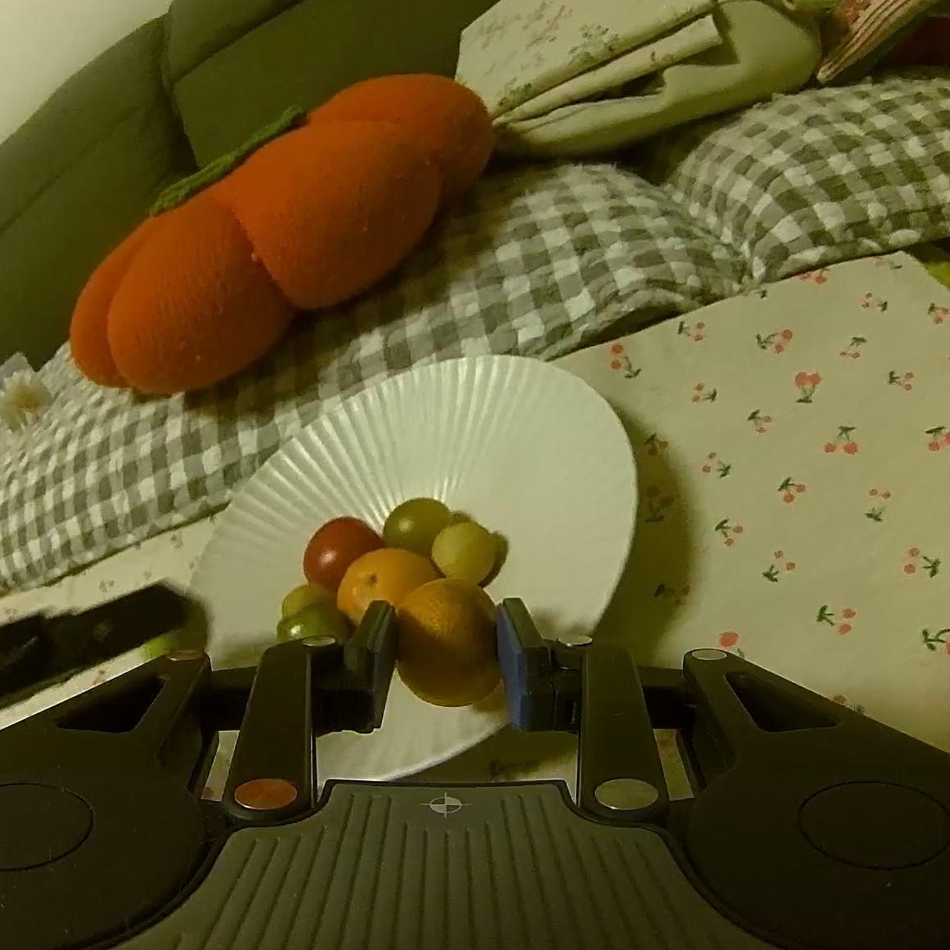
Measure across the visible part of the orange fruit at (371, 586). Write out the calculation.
True size: about 3.7 cm
Edges: (339, 610), (416, 554)
Size in pixels = sqrt((416 - 339)^2 + (610 - 554)^2) = 95 px
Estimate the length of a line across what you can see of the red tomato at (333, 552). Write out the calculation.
True size: about 3.6 cm
Edges: (306, 578), (365, 523)
Size in pixels = sqrt((365 - 306)^2 + (578 - 523)^2) = 81 px
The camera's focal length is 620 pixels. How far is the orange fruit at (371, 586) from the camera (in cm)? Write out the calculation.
Distance from the camera = focal length * true size / size in pixels = 620 * 3.7 / 95 = 24.1 cm
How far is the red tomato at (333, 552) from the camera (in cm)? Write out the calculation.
Distance from the camera = focal length * true size / size in pixels = 620 * 3.6 / 81 = 27.6 cm
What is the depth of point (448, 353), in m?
0.335
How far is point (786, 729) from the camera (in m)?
0.069
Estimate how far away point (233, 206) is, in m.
0.338
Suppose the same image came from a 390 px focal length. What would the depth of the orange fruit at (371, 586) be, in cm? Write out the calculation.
Distance from the camera = focal length * true size / size in pixels = 390 * 3.7 / 95 = 15.2 cm
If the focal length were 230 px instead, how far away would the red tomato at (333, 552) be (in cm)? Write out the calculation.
Distance from the camera = focal length * true size / size in pixels = 230 * 3.6 / 81 = 10.2 cm
